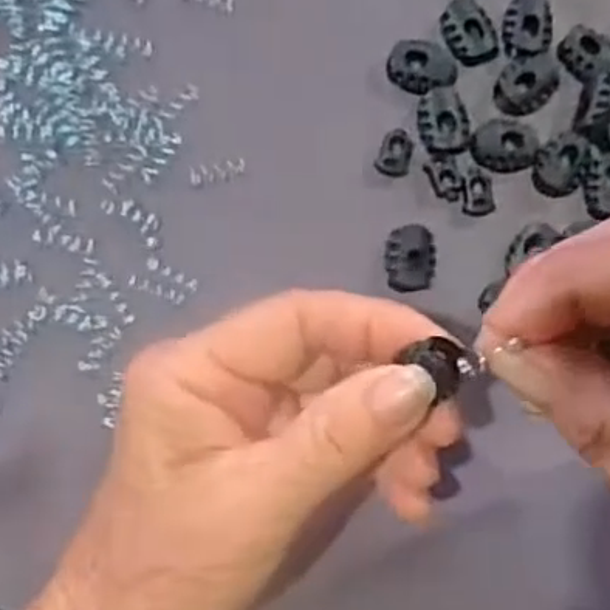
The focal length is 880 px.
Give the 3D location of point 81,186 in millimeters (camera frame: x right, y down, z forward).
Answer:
(-72, -38, 295)

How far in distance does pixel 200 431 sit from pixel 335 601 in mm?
103

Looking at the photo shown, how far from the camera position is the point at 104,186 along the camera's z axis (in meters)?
0.295

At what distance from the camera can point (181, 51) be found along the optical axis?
30.6 centimetres

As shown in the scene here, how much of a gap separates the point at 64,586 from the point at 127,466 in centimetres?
3.6

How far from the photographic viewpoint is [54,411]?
0.926 ft

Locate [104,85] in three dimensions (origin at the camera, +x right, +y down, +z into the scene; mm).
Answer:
(-65, -71, 300)

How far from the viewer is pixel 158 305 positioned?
29.0 centimetres

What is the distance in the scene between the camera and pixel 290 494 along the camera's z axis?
216 mm

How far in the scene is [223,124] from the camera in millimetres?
305

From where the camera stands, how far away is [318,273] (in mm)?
299

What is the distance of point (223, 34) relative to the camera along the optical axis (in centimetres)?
30.9

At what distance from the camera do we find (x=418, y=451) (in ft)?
0.771

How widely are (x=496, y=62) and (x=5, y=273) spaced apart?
18.2 cm

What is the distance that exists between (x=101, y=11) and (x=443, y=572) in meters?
0.220

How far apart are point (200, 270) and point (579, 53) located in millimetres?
153

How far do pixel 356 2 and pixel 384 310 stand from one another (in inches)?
5.45

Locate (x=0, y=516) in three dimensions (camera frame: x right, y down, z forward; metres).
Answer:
(-0.094, 0.066, 0.276)
